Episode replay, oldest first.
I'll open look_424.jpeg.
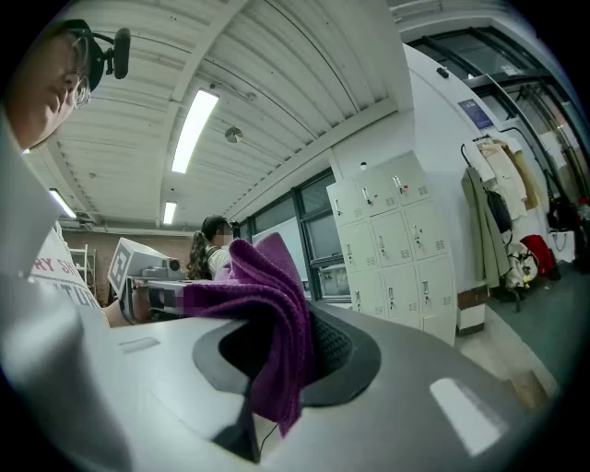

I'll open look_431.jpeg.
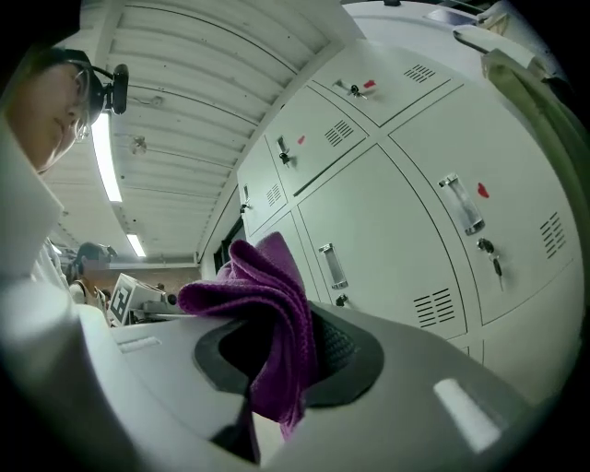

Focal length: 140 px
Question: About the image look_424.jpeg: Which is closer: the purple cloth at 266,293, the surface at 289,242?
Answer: the purple cloth at 266,293

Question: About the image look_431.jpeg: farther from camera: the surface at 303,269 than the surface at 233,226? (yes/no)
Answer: no

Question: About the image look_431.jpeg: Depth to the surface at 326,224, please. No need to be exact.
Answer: 1 foot

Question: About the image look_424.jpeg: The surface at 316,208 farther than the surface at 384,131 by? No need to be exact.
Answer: 3 feet

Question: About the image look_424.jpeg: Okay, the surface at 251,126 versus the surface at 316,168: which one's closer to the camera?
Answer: the surface at 251,126

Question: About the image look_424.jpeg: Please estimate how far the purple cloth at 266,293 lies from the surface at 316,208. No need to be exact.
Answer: 8 feet

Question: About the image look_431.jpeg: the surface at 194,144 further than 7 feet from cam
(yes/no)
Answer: no

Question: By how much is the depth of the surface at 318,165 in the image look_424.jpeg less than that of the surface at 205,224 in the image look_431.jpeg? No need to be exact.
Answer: 2 feet

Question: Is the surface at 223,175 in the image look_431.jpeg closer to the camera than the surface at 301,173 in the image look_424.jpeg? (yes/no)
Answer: yes

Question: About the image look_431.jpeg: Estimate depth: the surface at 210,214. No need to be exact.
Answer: 9 feet

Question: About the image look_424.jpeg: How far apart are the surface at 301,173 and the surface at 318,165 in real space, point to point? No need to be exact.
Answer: 1 foot

